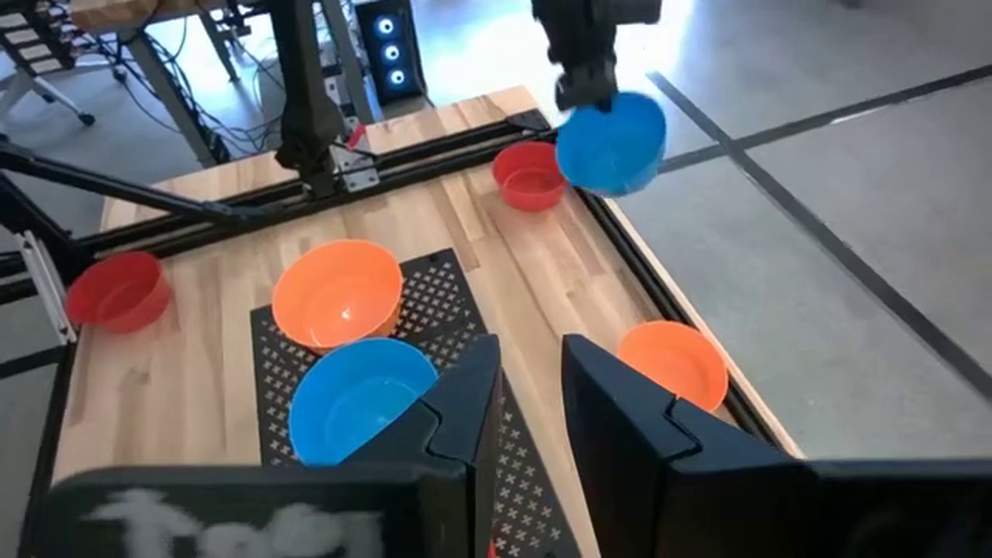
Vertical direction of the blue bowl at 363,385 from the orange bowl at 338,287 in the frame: down
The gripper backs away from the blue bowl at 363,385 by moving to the right.
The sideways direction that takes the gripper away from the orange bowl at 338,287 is right.
